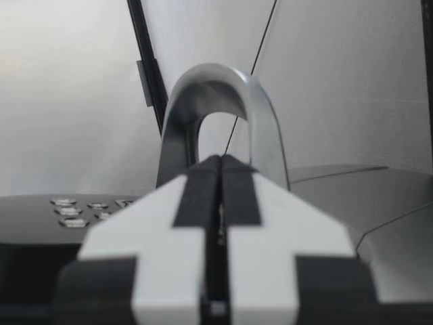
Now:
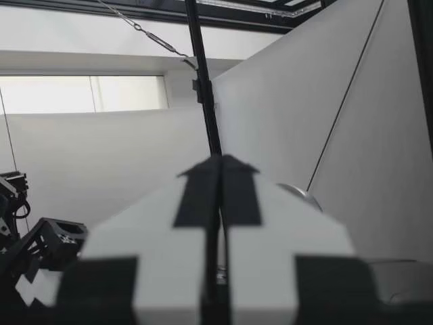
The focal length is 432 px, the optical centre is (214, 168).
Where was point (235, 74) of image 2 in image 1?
out of view
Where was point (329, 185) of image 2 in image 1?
[275, 71]
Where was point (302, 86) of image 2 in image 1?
out of view
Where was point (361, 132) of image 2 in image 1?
out of view
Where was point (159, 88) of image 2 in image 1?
out of view
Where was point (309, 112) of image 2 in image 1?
out of view
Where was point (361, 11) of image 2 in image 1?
out of view
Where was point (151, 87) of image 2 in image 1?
out of view
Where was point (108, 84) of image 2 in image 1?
out of view
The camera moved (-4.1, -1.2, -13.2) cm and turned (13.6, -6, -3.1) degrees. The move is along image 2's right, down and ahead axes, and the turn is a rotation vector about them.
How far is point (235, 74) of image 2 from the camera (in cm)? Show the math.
Same point in image 1: out of view, so can't triangulate
Estimated depth ≈ 85.8 cm
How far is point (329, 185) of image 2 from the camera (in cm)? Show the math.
Same point in image 1: (275, 71)
Lens distortion: small
Corrected for the turn = (275, 71) rotated by (-13.6, 6, 3.1) degrees = (323, 179)
Disparity in x = 323 - 329 = -6 px, too small to triangulate
Estimated depth ≈ 59.5 cm
